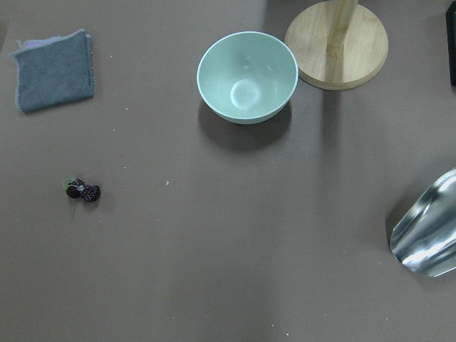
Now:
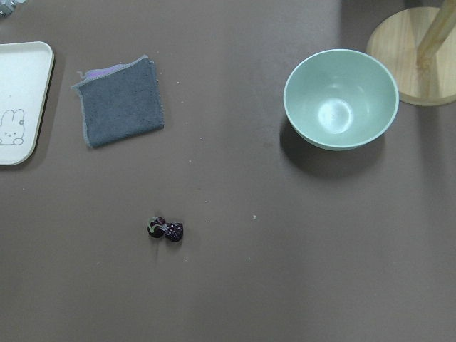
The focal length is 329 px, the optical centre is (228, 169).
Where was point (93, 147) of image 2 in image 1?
[25, 113]
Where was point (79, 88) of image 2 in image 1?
[16, 56]
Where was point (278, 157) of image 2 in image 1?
[194, 130]
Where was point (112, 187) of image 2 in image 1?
[38, 150]
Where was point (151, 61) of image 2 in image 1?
[87, 35]
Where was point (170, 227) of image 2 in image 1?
[86, 188]
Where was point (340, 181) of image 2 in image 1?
[248, 153]
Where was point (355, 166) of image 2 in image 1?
[262, 140]
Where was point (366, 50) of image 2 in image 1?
[284, 38]
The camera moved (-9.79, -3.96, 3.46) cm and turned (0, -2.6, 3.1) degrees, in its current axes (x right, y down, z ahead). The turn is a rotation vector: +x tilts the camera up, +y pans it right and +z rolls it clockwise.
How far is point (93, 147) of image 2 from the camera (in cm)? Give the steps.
In image 1: (25, 113)
Lens distortion: small
Without the rotation = (25, 113) rotated by (0, 2.6, -3.1) degrees = (42, 125)
Disparity in x = 42 - 93 = -51 px
Pixels from centre = 42 - 228 = -186 px
Depth = (focal length * move right - pixels from centre * move ahead) / disparity = (329 * (-9.79) - (-186) * 3.46) / (-51) = (-3220.91 - (-643.56)) / (-51) = -2577.35 / (-51) = 50.5 cm
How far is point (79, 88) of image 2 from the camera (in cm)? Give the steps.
In image 1: (16, 56)
Lens distortion: small
Without the rotation = (16, 56) rotated by (0, 2.6, -3.1) degrees = (31, 70)
Disparity in x = 31 - 79 = -48 px
Pixels from centre = 31 - 228 = -197 px
Depth = (focal length * move right - pixels from centre * move ahead) / disparity = (329 * (-9.79) - (-197) * 3.46) / (-48) = (-3220.91 - (-681.62)) / (-48) = -2539.29 / (-48) = 52.9 cm
